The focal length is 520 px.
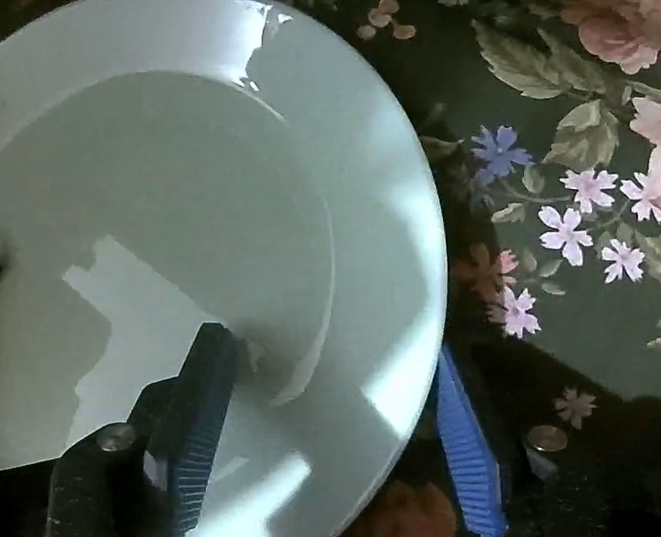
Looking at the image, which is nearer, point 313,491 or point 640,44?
point 313,491

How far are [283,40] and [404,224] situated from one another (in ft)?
0.191

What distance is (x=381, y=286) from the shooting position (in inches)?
4.43

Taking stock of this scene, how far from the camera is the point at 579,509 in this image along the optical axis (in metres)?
0.062

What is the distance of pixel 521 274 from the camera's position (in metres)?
0.126

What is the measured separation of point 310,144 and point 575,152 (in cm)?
7.4

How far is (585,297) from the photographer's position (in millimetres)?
122

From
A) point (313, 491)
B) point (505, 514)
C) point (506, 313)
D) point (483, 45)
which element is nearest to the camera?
point (505, 514)

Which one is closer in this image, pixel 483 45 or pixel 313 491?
pixel 313 491

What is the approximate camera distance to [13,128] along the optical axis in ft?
0.469

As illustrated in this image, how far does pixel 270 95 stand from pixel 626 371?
0.118 metres

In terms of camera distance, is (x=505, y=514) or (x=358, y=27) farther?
(x=358, y=27)

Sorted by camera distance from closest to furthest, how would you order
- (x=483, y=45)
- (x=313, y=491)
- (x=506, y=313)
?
(x=313, y=491), (x=506, y=313), (x=483, y=45)

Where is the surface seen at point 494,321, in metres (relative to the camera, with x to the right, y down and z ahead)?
(0.040, 0.014, 0.124)

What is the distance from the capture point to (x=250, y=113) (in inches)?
5.31

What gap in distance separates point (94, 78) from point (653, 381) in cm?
18.3

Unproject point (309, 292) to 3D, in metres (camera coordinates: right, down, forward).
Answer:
(-0.005, 0.006, 0.123)

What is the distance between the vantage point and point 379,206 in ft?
0.376

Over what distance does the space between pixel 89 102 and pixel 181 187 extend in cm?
4.6

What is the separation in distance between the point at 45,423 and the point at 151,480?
7.1 centimetres

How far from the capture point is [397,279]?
0.358 ft

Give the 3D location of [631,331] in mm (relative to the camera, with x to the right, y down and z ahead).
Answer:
(77, 18, 118)

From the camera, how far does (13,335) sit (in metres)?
0.130
